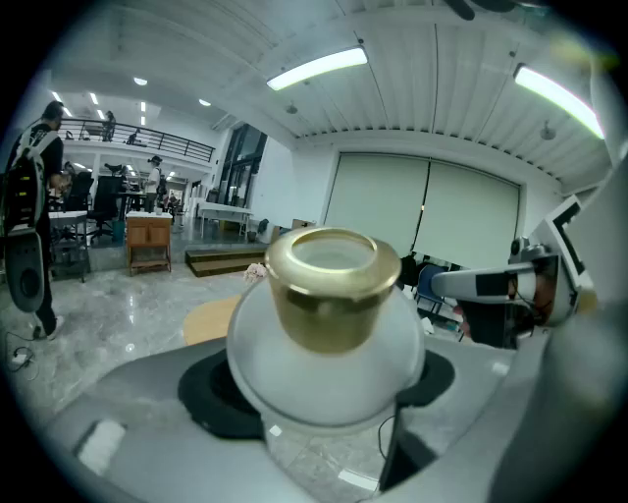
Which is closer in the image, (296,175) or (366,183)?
(366,183)

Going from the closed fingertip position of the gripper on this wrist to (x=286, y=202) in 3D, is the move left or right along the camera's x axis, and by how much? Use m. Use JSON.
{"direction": "left", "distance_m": 0.709}

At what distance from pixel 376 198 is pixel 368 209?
0.759 ft

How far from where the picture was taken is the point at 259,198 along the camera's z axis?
351.4cm

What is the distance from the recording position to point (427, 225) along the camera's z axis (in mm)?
2013

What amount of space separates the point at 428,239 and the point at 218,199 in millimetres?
6936

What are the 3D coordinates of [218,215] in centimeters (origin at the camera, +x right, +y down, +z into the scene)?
(-217.0, -85.9, 282.1)

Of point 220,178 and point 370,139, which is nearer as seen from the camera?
point 370,139

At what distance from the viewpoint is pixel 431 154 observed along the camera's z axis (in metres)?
1.740

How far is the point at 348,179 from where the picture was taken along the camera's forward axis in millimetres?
2559

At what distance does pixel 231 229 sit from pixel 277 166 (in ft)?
6.820

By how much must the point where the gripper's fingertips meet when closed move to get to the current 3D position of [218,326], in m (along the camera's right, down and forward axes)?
(-0.437, 0.255, 0.423)

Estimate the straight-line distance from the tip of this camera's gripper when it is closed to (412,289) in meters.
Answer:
2.410

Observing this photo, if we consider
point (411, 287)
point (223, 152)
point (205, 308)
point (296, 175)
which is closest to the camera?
point (205, 308)

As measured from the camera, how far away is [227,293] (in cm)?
151.1

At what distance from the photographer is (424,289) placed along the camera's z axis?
182.6 centimetres

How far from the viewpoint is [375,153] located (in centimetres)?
228.0

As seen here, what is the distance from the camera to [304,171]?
281.4 cm

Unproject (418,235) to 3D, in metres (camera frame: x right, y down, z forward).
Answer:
(1.600, -0.316, 2.097)

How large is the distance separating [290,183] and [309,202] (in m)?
0.711

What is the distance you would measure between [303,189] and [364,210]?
1297 mm

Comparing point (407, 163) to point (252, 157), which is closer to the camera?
point (407, 163)

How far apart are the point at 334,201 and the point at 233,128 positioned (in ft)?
20.022

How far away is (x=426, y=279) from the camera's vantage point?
186.7 centimetres

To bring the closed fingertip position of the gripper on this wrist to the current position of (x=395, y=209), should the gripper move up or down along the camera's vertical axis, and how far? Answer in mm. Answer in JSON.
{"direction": "up", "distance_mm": 805}

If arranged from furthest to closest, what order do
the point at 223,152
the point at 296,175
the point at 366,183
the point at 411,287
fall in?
the point at 223,152, the point at 296,175, the point at 366,183, the point at 411,287

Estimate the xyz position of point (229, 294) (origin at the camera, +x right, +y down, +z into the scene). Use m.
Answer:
(-1.003, 0.442, 1.500)
